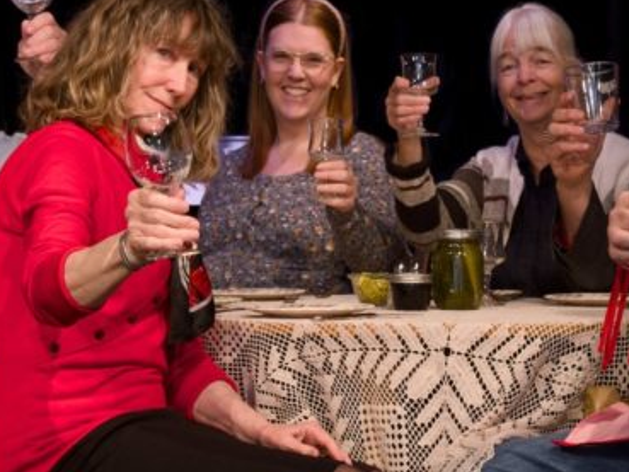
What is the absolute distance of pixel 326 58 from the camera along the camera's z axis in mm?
4183

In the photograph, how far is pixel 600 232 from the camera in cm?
368

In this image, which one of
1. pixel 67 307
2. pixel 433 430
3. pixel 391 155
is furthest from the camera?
pixel 391 155

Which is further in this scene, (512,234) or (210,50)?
(512,234)

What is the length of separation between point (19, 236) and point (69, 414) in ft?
0.96

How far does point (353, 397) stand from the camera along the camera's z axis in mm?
2932

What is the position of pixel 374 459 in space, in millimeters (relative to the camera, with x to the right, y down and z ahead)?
(106, 399, 2925)

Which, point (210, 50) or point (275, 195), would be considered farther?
point (275, 195)

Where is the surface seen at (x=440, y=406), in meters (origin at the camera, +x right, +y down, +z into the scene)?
(0.22, 0.30, 2.90)

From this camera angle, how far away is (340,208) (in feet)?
11.9

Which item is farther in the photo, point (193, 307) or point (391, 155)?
point (391, 155)

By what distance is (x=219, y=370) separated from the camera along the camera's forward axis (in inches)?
117

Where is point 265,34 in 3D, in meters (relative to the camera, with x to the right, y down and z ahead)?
(-0.13, -0.52, 4.27)

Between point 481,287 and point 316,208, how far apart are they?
0.84m

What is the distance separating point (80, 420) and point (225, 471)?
0.81ft

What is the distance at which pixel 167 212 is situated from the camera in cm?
230

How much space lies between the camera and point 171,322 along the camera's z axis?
278 cm

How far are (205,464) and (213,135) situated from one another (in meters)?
0.73

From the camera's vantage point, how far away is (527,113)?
4.38 metres

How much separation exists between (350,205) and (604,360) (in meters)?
0.87

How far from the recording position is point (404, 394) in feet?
9.53

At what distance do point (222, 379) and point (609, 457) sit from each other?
697 mm

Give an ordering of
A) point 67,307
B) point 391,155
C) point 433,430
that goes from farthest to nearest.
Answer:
point 391,155, point 433,430, point 67,307
